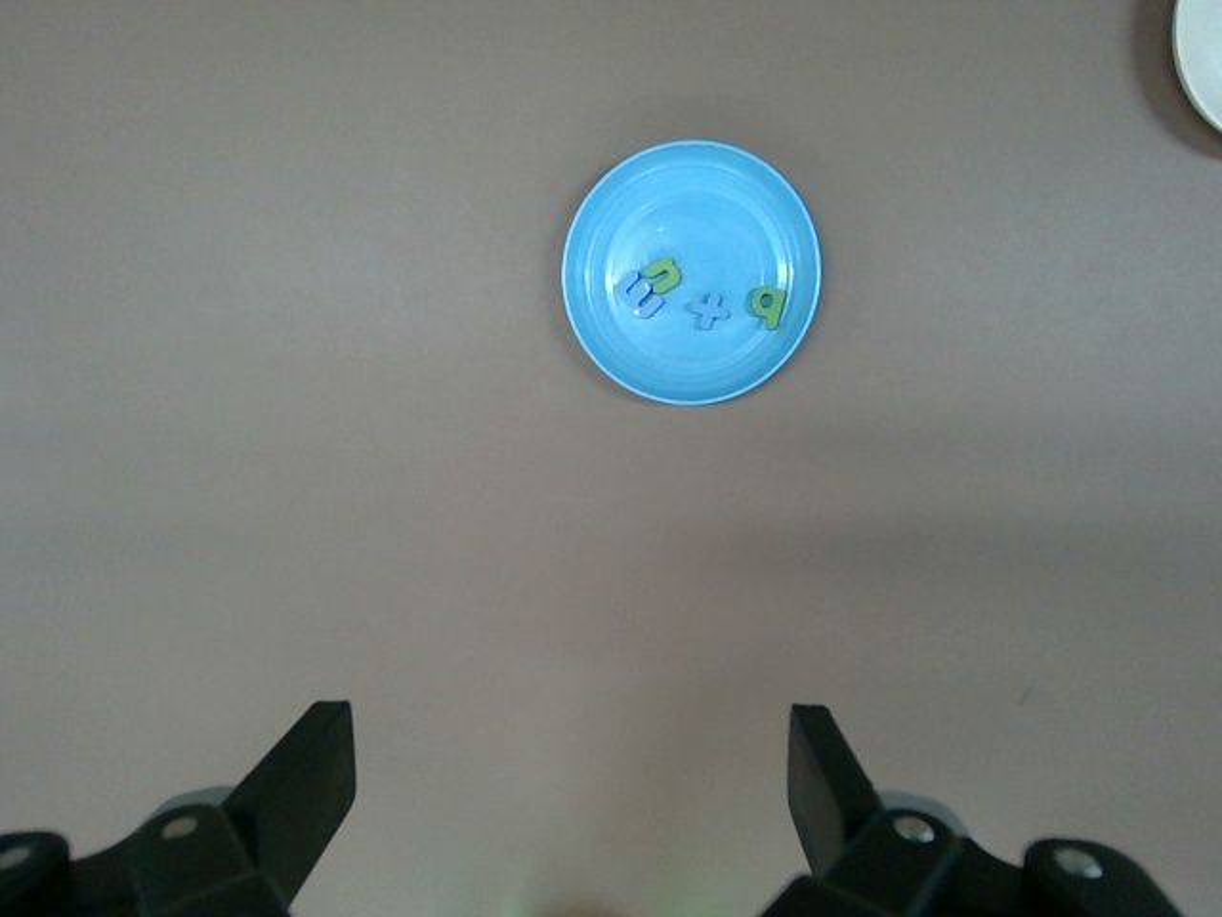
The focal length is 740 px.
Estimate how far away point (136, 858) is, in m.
0.098
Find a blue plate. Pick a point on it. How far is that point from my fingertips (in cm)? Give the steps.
Where the fingertips would meet: at (570, 746), depth ≈ 16.4 cm
Blue plate: at (690, 193), depth ≈ 57.5 cm
Forward = object depth - fingertip depth = 57.5 - 16.4 = 41.1 cm
Right of the fingertips ≈ 6.7 cm
Down from the fingertips ≈ -27.4 cm
Total distance = sqrt(forward^2 + right^2 + down^2) = sqrt(41.1^2 + 6.7^2 + (-27.4)^2) = 49.8 cm
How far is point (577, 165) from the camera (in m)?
0.583
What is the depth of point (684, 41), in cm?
56.5
